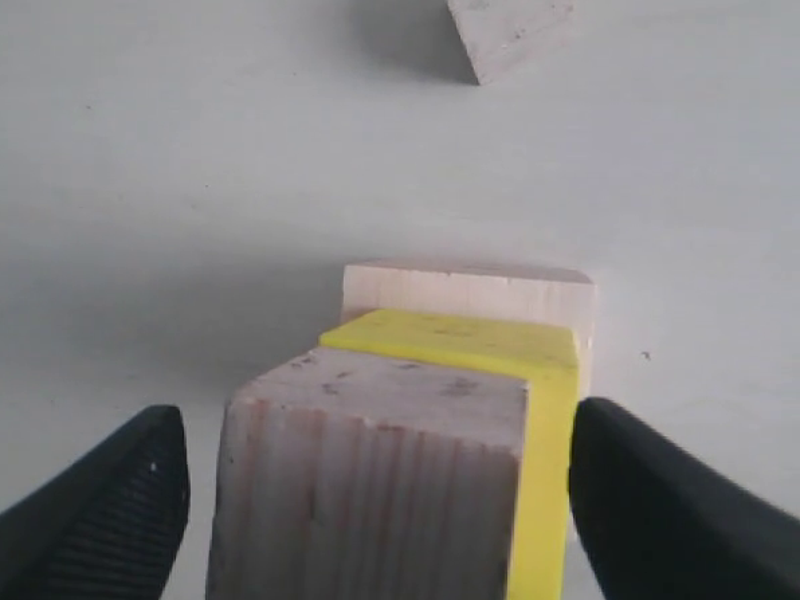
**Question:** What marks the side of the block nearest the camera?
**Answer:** Vertical grain-like streaks

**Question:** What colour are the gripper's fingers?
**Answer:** The gripper's fingers are black.

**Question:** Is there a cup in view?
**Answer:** No, there is no cup in view.

**Question:** How far must the arm move sideways so the gripper is aligned with the spot at pixel (506, 22)? Answer in cm.
**Answer:** right 4.9 centimeters

**Question:** In the wrist camera image, does the gripper need to move up or down to point straight at the spot at pixel (506, 22)?
**Answer:** up

